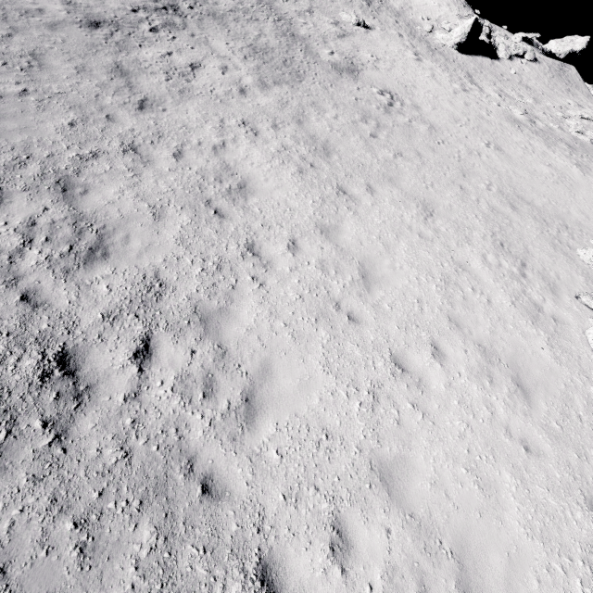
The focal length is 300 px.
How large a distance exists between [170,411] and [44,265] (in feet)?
11.3

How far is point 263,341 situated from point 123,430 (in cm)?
261

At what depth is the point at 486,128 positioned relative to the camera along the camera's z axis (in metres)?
16.0

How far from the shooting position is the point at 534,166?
1423 centimetres

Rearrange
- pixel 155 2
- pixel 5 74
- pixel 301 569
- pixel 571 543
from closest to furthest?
pixel 301 569, pixel 571 543, pixel 5 74, pixel 155 2

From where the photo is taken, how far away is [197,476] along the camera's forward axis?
167 inches

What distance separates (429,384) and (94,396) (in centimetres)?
599

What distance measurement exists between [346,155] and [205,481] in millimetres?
10637

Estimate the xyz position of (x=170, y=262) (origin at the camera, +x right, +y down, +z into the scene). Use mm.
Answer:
(-2594, -699, 6125)

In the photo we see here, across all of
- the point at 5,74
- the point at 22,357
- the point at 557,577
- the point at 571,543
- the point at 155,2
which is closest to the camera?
the point at 22,357

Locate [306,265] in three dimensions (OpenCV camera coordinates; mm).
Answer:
(237, -756, 7223)

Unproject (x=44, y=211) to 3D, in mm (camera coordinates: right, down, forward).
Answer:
(-4905, -1653, 5781)

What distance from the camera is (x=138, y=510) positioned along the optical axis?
3791 millimetres

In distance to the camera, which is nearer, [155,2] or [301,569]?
[301,569]

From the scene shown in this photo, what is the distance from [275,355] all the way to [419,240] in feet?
19.3

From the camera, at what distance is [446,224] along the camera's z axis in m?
9.66

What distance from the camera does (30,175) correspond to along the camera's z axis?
6082 mm

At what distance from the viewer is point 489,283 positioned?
27.6ft

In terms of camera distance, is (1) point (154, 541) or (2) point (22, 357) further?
(2) point (22, 357)

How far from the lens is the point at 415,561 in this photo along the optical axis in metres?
4.34

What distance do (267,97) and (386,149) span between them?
204 inches

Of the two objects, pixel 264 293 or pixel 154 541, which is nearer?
pixel 154 541

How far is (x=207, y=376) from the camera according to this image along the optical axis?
5090 mm
